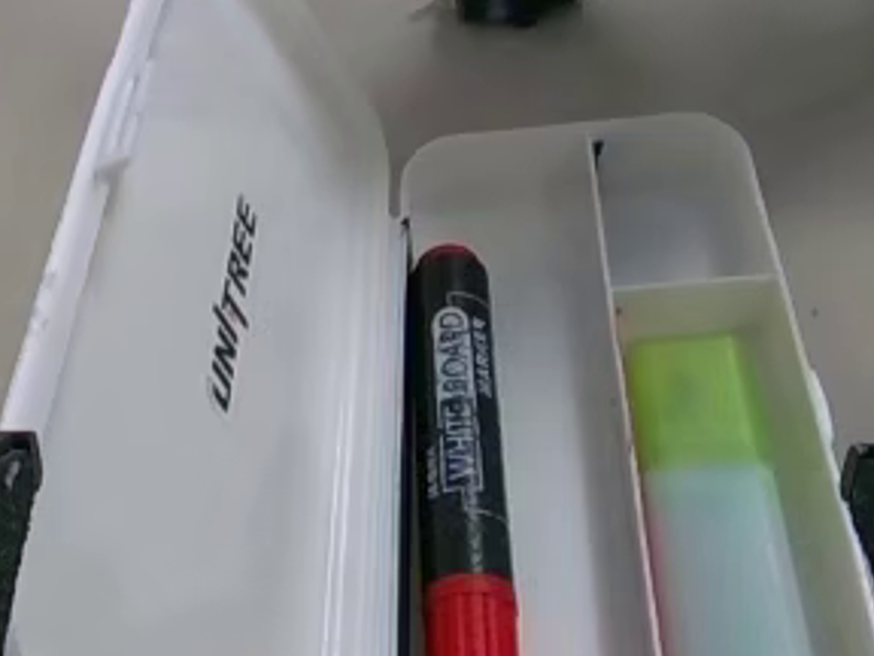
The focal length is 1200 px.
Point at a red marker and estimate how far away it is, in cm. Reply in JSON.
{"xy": [459, 505], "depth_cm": 22.5}
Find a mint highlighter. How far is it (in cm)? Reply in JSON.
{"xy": [723, 578], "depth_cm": 22.2}
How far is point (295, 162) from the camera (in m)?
0.257
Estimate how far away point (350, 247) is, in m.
0.272
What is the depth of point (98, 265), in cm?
17.4
